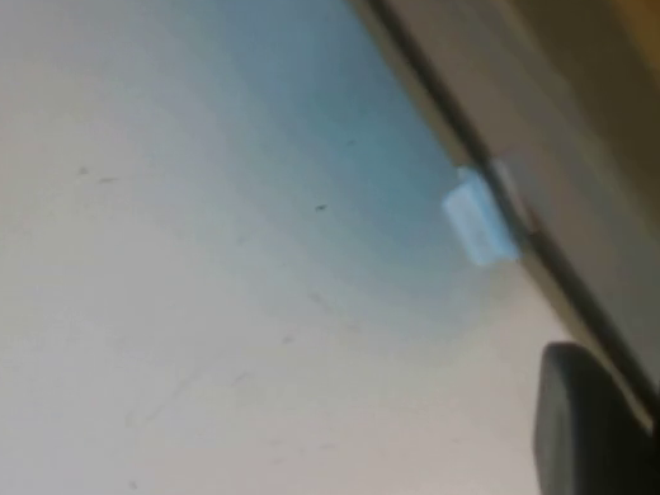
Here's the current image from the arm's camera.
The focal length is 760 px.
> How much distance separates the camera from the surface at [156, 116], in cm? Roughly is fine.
37 cm
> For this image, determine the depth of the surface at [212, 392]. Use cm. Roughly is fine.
36 cm
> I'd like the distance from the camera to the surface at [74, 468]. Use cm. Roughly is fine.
34 cm
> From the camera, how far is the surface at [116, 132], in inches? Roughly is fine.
14 in
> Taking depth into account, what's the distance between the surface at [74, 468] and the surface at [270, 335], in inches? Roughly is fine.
4 in
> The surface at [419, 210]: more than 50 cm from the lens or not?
no
